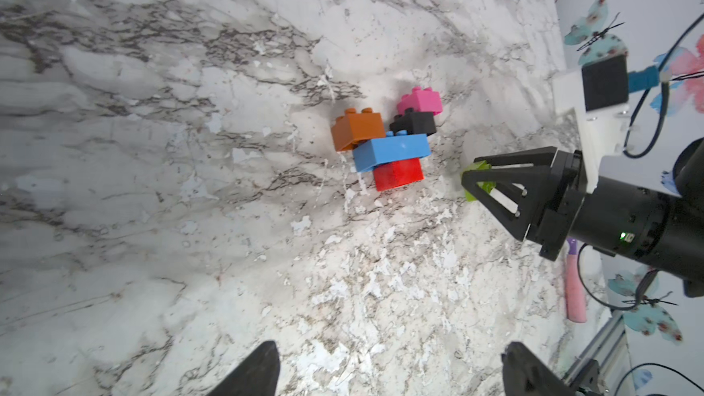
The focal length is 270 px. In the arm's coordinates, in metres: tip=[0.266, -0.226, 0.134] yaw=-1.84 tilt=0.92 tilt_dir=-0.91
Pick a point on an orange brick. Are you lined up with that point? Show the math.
Orange brick: at (358, 128)
Going straight down, the gripper lands at: (282, 308)
Error right in the image ≈ 0.035 m
Error up in the image ≈ 0.123 m
Image right, in the arm's axes = (cos(yaw), sin(yaw)) = (cos(-1.84), sin(-1.84)) = (-0.266, -0.964)
Image up, in the arm's axes = (-sin(yaw), cos(yaw)) = (0.964, -0.266)
Move = error right · image right + error up · image up = 0.035 · (-0.266, -0.964) + 0.123 · (0.964, -0.266) = (0.109, -0.066) m
New position = tip + move = (0.266, -0.226) + (0.109, -0.066) = (0.375, -0.292) m
Distance to move = √(0.109² + (-0.066)²) = 0.127 m
Lined up (within 0.02 m)? 0.127 ≥ 0.02, so no
